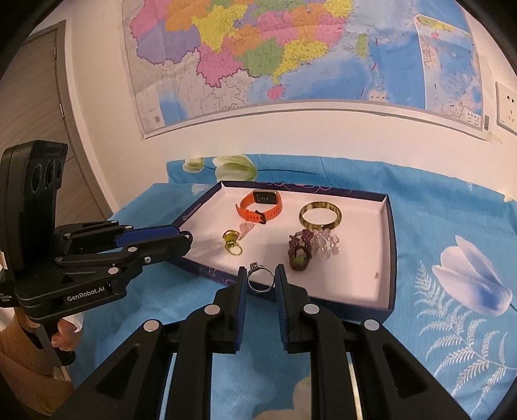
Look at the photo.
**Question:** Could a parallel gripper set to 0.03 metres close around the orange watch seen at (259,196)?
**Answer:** No

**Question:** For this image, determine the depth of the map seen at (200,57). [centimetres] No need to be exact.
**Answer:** 31 centimetres

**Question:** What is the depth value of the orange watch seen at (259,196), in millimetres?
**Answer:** 326 millimetres

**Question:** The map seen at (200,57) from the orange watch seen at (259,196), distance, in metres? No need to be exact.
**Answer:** 0.36 metres

